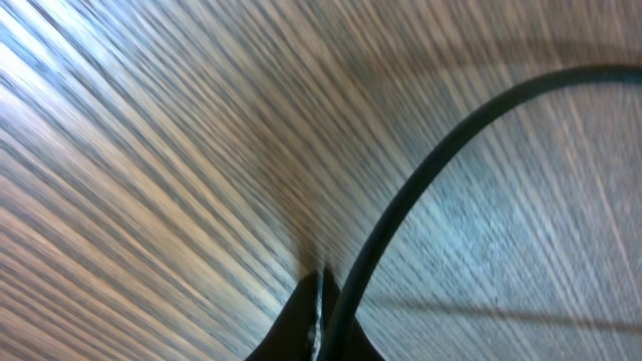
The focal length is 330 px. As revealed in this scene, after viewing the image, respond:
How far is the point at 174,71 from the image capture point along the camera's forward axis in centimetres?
6.5

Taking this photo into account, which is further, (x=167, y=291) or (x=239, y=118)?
(x=167, y=291)

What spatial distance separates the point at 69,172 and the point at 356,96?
7.0cm

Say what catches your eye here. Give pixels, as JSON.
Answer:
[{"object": "looped cable", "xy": [421, 174]}]

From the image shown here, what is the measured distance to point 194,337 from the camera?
4.31 inches

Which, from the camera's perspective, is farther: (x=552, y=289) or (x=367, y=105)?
(x=552, y=289)

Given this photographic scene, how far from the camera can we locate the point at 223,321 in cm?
10.5

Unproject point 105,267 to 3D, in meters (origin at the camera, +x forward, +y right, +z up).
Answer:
(0.093, -0.063, -0.025)

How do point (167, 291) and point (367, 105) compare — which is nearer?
point (367, 105)

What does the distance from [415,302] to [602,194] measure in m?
0.06

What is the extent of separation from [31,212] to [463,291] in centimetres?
12.1

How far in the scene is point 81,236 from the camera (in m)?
0.09

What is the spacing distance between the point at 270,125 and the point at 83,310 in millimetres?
91

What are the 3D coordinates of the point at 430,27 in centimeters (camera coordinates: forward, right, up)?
(6.0, 2.0, 2.9)

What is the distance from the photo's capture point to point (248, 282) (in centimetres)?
9.5

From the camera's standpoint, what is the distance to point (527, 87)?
6.5cm

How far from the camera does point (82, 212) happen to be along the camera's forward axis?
83 mm

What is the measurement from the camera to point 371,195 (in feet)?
0.26
